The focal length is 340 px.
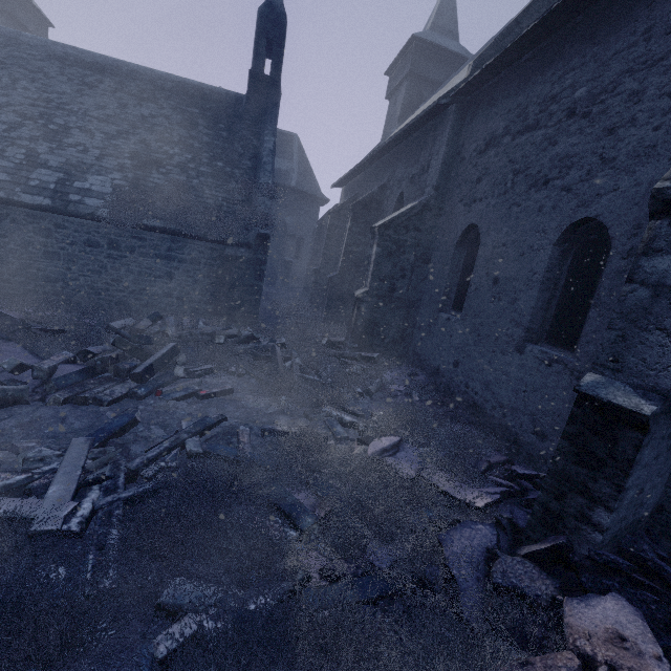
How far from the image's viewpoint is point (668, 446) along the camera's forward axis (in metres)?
3.25

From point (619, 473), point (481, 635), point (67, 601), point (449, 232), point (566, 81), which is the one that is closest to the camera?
point (67, 601)

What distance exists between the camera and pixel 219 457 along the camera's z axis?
13.5 ft

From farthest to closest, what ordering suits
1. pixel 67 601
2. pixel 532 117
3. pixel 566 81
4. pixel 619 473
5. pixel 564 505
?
pixel 532 117
pixel 566 81
pixel 564 505
pixel 619 473
pixel 67 601

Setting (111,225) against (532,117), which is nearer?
(532,117)

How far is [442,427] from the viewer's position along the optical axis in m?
6.07

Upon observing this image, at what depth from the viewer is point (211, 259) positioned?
34.1 feet

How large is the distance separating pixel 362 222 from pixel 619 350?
1078 cm

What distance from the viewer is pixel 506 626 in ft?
9.12

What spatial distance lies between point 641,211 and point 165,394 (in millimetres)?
7403

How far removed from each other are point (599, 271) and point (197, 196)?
35.4 feet

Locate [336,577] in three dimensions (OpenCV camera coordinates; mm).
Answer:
(5, 2165, 3006)

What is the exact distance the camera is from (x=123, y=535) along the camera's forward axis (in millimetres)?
2836

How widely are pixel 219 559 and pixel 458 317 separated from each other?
6.74 meters

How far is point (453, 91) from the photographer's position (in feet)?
26.5

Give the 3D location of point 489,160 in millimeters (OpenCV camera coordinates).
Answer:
(3285, -3734, 7176)

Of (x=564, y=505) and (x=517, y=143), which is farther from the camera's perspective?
(x=517, y=143)

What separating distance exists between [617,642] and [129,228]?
37.8 ft

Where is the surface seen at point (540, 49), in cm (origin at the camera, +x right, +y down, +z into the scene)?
(373, -521, 611)

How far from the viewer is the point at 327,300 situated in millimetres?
13328

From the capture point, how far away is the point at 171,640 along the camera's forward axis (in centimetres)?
235

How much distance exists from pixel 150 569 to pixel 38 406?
3.87 meters

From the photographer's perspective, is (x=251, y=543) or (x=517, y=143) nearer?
(x=251, y=543)
